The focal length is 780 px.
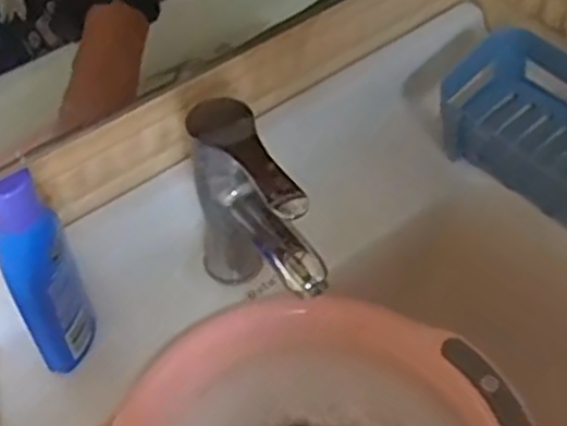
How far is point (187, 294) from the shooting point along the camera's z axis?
654mm

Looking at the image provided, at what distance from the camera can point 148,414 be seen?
58.6 centimetres

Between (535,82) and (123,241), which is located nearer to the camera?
(123,241)

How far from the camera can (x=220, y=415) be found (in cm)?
59.9

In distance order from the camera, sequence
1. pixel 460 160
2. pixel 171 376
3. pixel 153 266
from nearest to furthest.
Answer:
1. pixel 171 376
2. pixel 153 266
3. pixel 460 160

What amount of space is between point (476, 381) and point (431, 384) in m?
0.032

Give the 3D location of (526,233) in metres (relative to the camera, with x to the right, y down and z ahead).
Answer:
(0.215, 0.018, 0.703)

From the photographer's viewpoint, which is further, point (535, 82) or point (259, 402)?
point (535, 82)

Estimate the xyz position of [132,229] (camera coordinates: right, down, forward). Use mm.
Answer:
(-132, 14, 680)

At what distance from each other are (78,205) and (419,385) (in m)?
0.301

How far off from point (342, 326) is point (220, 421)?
0.387ft

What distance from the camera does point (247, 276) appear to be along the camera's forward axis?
657 millimetres

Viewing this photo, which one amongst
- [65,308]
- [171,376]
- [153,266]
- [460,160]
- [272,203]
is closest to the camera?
[272,203]

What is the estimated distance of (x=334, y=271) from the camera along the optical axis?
73.9 centimetres

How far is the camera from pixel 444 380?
1.948ft

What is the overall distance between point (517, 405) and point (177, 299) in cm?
27.7

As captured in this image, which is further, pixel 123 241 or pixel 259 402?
pixel 123 241

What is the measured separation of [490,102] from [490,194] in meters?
0.124

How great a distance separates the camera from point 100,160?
2.043 feet

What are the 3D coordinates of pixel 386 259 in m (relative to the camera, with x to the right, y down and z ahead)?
(0.095, 0.043, 0.731)

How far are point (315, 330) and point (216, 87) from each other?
0.218 meters

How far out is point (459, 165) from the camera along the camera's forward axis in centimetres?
73.9

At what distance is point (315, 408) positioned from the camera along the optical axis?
60.3 cm
